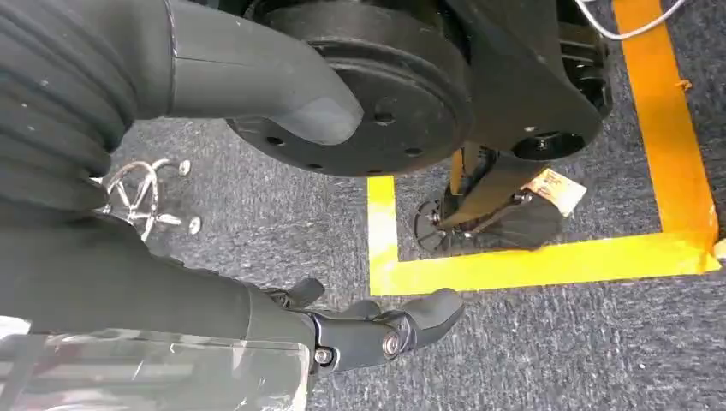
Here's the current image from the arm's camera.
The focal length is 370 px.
Relative to the camera, the spot at pixel x=707, y=55 sits at a depth of 564 mm.
Measured from the camera, the spot at pixel x=686, y=318 is 500 mm away.
The depth at the spot at pixel x=639, y=164 is 569 mm.
From the camera, the spot at pixel x=596, y=126 is more distant than the spot at pixel x=522, y=35 by 69 mm.
The distance between the lens and the spot at pixel x=621, y=50 is 620 mm.
Looking through the camera, the spot at pixel x=542, y=18 is about 192 mm away.
